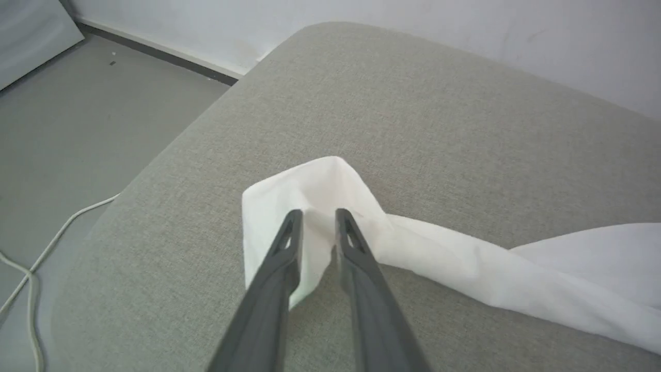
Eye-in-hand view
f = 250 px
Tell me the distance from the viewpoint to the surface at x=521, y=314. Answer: 16.4 centimetres
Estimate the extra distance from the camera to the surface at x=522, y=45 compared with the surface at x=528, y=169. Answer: 15.4 centimetres
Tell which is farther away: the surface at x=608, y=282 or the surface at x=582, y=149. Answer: the surface at x=582, y=149
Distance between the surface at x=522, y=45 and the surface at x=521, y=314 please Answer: 42.4 centimetres
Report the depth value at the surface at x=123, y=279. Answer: 17.7 centimetres
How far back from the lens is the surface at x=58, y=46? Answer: 86.2 centimetres
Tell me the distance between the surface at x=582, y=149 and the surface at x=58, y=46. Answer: 145.8 centimetres
